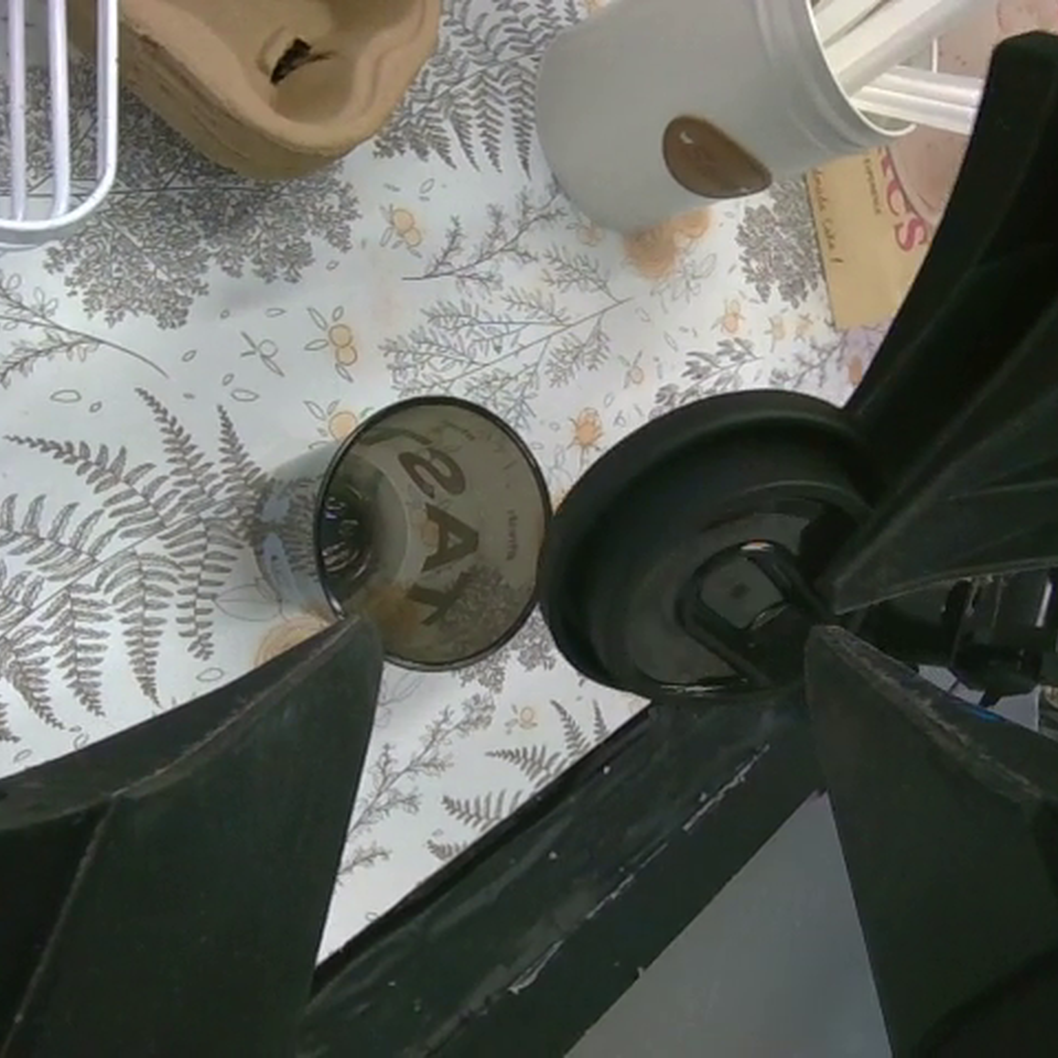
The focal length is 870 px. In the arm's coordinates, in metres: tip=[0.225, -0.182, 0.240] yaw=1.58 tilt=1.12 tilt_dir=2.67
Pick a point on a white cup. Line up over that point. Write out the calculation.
White cup: pixel (675, 104)
Where the gripper would land: (173, 609)
Offset right in the image ≈ 0.167 m
Offset up in the image ≈ 0.213 m
Image right, in the arm's axes = (cos(yaw), sin(yaw)) = (cos(1.58), sin(1.58)) = (-0.009, 1.000)
Image up, in the arm's axes = (-sin(yaw), cos(yaw)) = (-1.000, -0.009)
Move = offset right * image right + offset up * image up = 0.167 * (-0.009, 1.000) + 0.213 * (-1.000, -0.009) = (-0.215, 0.165) m
Target = tip + move = (0.225, -0.182) + (-0.215, 0.165) = (0.010, -0.017) m
Distance to move = sqrt((-0.215)^2 + 0.165^2) = 0.271 m
Lined up already (within 0.02 m)? 0.271 >= 0.02, so no
